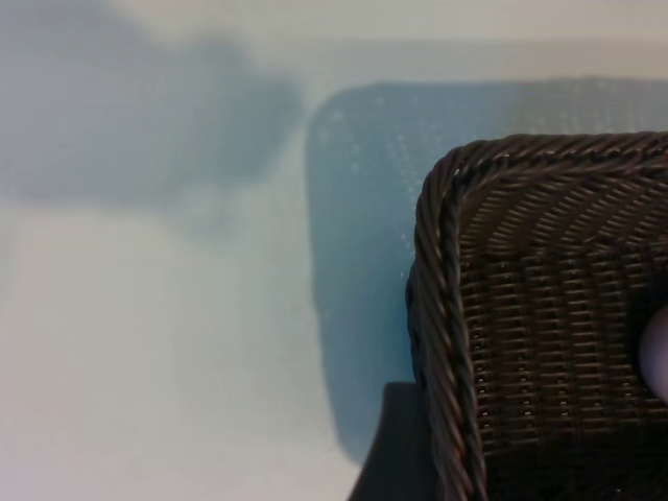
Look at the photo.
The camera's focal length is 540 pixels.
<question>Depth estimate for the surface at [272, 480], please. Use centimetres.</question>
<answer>Looks like 15.6 centimetres.</answer>
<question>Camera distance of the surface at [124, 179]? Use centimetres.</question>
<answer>Roughly 15.9 centimetres.</answer>
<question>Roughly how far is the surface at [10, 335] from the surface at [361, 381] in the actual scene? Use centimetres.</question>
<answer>Best guess: 9.9 centimetres.</answer>
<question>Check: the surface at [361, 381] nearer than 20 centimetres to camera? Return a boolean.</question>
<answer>True</answer>
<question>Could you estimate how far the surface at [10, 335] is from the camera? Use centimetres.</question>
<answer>Looks like 15.0 centimetres.</answer>
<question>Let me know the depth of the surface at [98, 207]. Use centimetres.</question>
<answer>About 15.7 centimetres.</answer>
